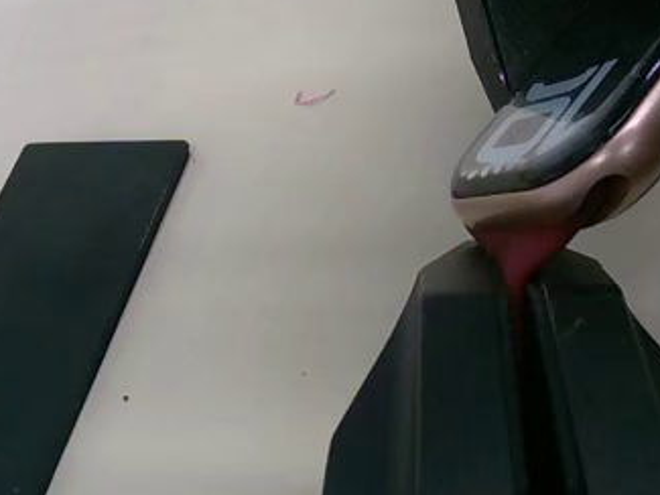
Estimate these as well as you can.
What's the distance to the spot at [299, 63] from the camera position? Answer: Approx. 9.0 in.
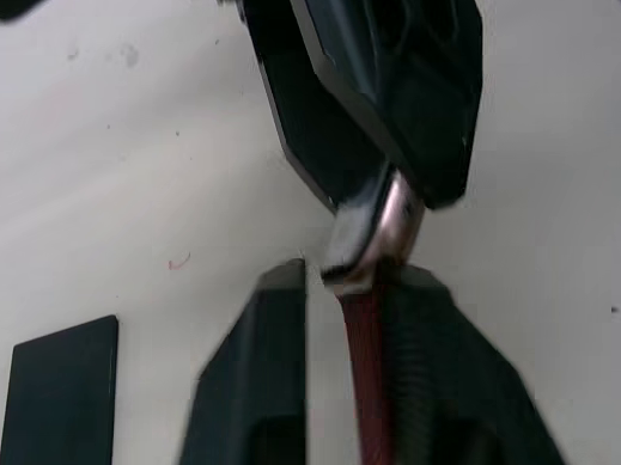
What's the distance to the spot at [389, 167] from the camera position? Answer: Approx. 3.5 in.
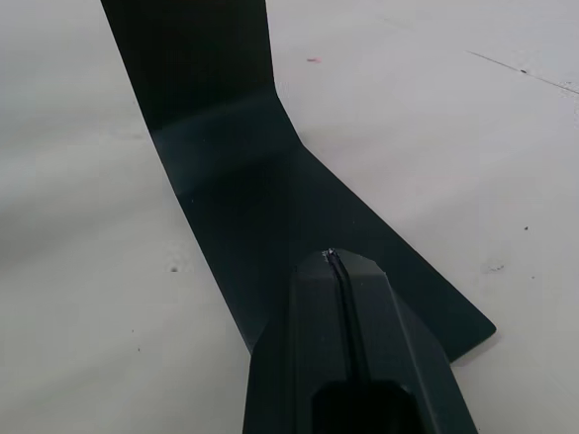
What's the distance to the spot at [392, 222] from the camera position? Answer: Approx. 5.1 in.
